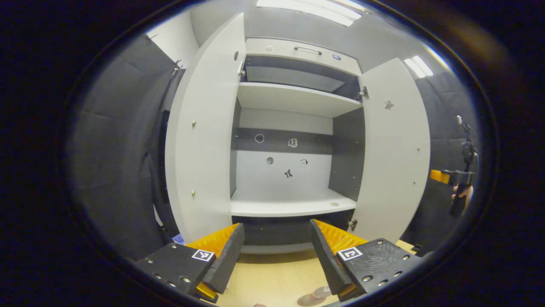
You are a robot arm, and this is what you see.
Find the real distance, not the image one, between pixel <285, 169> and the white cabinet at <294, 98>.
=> About 15.7 inches.
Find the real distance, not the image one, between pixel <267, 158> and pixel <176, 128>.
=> About 22.2 inches.
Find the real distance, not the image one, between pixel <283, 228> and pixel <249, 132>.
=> About 22.2 inches.
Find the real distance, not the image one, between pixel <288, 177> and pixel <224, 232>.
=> About 23.5 inches.
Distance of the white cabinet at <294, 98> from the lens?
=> About 19.0 inches.
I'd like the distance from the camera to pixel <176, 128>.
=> About 4.8 inches.
